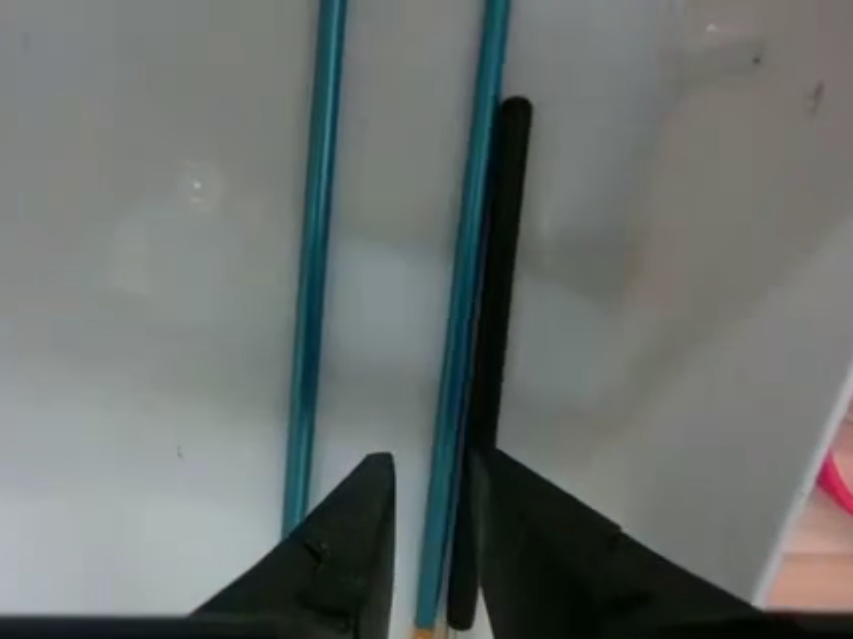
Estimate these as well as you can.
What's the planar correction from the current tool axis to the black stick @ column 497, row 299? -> 1.3cm to the right, 2.6cm up
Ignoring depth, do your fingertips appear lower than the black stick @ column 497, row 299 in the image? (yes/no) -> yes
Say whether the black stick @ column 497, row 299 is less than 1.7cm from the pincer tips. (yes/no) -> no
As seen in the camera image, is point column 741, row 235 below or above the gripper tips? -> above
